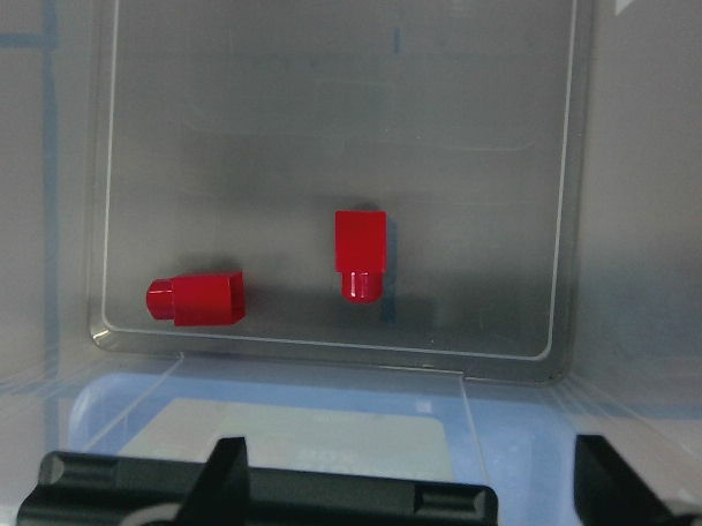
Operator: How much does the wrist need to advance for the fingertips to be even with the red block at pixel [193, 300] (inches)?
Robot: 6.2 in.
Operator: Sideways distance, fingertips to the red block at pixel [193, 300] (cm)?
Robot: 11.9 cm to the left to line up with the red block at pixel [193, 300].
